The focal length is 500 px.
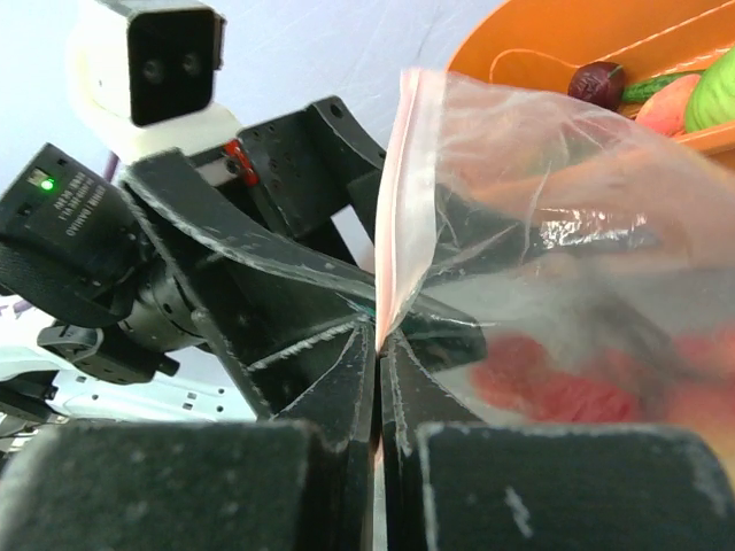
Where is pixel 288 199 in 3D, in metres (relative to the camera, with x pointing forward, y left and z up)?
(0.211, 0.033, 0.032)

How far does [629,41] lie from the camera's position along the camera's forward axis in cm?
48.5

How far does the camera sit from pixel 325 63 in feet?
2.214

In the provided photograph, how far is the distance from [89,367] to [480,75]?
18.58 inches

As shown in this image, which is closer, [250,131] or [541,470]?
[541,470]

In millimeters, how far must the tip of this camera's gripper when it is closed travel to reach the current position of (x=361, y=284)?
16

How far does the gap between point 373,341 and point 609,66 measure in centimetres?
49.0

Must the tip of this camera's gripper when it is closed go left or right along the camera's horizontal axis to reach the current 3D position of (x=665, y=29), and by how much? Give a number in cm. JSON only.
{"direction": "right", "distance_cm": 28.0}

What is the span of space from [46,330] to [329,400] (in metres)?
0.293

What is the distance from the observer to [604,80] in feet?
1.578

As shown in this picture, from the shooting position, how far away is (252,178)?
0.670ft

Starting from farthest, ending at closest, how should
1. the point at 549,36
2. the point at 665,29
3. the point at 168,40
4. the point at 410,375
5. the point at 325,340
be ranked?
1. the point at 549,36
2. the point at 665,29
3. the point at 168,40
4. the point at 325,340
5. the point at 410,375

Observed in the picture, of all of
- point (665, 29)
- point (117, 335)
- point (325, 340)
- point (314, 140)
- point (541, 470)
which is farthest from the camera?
point (665, 29)

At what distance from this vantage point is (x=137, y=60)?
0.181 metres

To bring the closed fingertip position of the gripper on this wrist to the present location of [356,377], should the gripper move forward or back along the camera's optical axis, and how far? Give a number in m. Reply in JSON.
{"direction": "back", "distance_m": 0.049}

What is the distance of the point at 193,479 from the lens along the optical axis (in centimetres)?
3.2

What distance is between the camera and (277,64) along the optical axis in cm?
65.7

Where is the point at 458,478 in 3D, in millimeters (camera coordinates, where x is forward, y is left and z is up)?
(32, -6, -13)

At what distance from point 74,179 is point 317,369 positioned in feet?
0.471

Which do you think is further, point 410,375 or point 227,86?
point 227,86

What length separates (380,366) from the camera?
11.1cm

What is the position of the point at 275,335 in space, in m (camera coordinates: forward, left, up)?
(0.178, 0.033, -0.022)

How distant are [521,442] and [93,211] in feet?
0.780

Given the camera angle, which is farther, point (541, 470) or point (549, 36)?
point (549, 36)

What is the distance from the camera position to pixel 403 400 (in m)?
0.089

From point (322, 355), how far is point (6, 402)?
1.356 feet

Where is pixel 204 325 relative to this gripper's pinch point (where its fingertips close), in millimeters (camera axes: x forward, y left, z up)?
(19, 58, 0)
